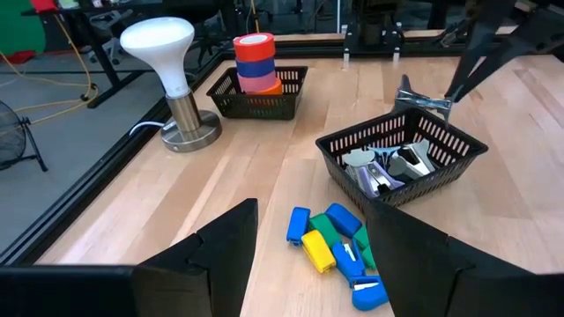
How far should the fingers shift up or down, in the wrist frame, to be in line with the tape at 253,45? No need to be exact. Answer: Up by 0.07m.
State whether the tape at 253,45 appears left or right of the gripper. Answer: Left.
Which way is the lamp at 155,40 from the hand, and how far along each of the hand's axes? No need to be exact. Answer: Left by 0.17m, up by 0.08m and forward by 0.29m.
Camera-to-black basket at 410,126 range? No need to be exact. Answer: 0.39m.
How far off is the tape at 253,45 from whoever took this picture? No need to be exact. Answer: 0.42m.
How far must the arm move sideways so the gripper is aligned with the black basket at 410,126? No need to be exact. Answer: Right by 0.16m.
